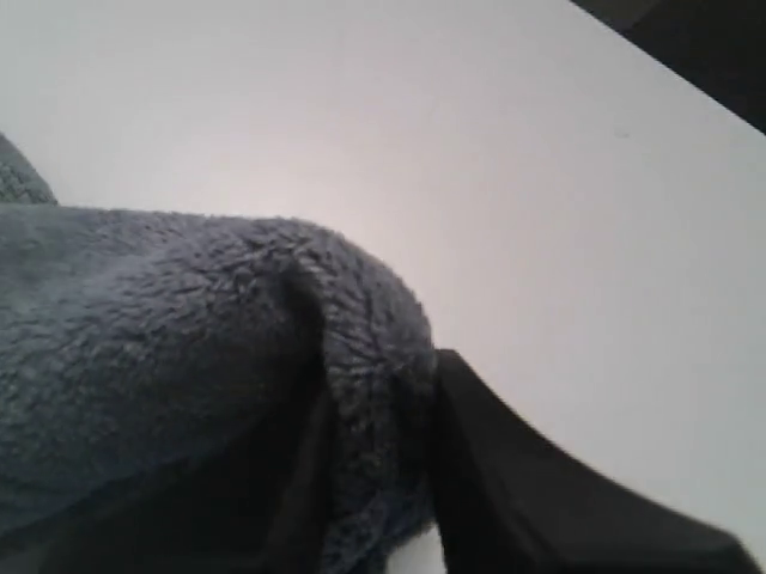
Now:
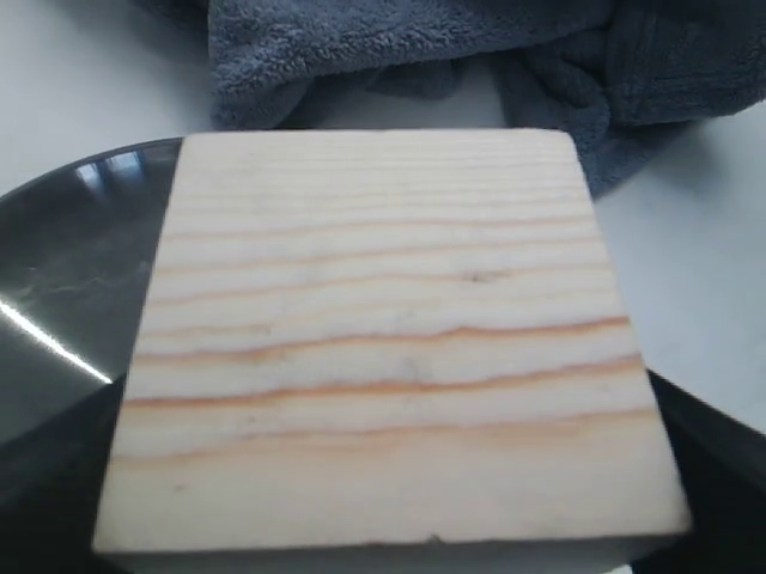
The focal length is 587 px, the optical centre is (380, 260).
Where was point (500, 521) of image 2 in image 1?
out of view
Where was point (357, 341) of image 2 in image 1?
out of view
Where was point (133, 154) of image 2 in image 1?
out of view
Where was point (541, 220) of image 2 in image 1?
out of view
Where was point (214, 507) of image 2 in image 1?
out of view
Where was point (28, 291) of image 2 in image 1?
out of view
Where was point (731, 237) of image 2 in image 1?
out of view
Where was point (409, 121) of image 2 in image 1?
out of view
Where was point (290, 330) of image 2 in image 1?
out of view
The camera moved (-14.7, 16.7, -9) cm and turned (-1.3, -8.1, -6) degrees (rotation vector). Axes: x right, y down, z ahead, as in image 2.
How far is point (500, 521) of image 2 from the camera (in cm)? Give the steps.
Match in image 1: out of view, so can't triangulate
Depth ~ 6.8 cm
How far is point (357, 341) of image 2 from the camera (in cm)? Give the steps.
Match in image 1: out of view, so can't triangulate
Depth ~ 7.9 cm
